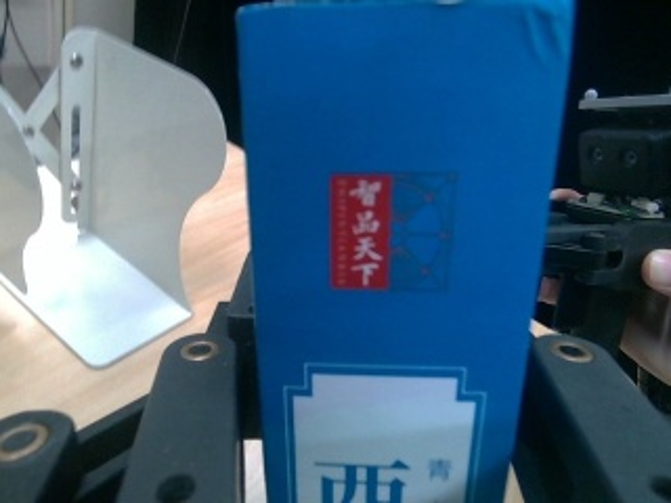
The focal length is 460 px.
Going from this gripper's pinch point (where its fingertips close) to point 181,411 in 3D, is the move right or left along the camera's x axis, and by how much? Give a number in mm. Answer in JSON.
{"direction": "left", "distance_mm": 24}

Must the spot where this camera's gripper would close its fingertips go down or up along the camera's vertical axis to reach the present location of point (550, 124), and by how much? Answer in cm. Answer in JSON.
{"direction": "up", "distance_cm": 2.1}

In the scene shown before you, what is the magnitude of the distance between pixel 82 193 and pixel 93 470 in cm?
35.8

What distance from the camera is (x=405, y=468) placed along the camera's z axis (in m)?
0.070

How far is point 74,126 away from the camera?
33.1 cm

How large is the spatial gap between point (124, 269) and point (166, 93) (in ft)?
0.502

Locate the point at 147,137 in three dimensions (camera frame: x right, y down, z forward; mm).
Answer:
(-132, -81, 313)

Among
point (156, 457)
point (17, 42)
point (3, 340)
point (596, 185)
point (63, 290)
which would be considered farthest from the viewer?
point (17, 42)

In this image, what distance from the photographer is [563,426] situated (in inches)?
2.47

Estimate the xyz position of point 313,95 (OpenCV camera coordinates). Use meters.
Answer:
(-0.003, -0.017, 0.050)

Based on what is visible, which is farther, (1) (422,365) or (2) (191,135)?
(2) (191,135)

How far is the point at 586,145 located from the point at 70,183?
362 millimetres

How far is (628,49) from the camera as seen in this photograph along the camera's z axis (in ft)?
3.028

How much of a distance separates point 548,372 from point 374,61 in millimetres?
52

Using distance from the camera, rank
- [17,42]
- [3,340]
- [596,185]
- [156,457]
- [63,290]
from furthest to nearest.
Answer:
[17,42], [63,290], [3,340], [596,185], [156,457]

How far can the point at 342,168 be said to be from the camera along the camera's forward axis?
0.206 ft

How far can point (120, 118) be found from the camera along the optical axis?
32.3 cm

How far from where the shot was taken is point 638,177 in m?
0.225

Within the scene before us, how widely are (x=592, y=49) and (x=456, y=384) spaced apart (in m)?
1.108

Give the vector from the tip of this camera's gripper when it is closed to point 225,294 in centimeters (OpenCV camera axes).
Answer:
(-9.8, 2.9, 27.2)

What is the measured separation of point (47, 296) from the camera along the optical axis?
0.316 m

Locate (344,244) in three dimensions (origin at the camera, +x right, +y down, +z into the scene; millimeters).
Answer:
(1, -1, 67)

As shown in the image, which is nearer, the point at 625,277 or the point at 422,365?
the point at 422,365

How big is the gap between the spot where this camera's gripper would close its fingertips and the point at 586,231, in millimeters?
140

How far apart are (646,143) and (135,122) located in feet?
1.003

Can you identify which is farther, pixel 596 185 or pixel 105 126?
pixel 105 126

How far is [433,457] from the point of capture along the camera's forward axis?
0.069m
